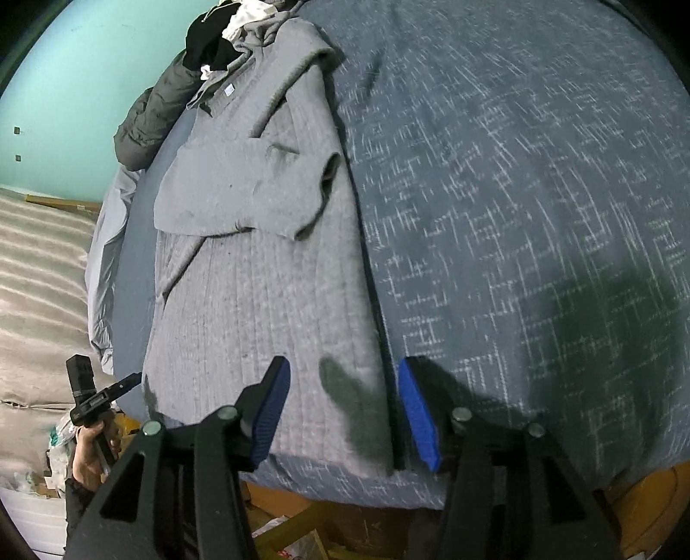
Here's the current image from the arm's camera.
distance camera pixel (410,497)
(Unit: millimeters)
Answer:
120 millimeters
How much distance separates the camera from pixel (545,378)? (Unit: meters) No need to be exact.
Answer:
0.09 meters
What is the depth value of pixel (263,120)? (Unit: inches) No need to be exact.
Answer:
10 inches
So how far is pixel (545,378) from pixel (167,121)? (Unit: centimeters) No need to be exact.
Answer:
121 centimeters
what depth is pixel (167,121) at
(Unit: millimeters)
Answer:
693 millimeters
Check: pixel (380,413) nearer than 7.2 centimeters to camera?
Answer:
no
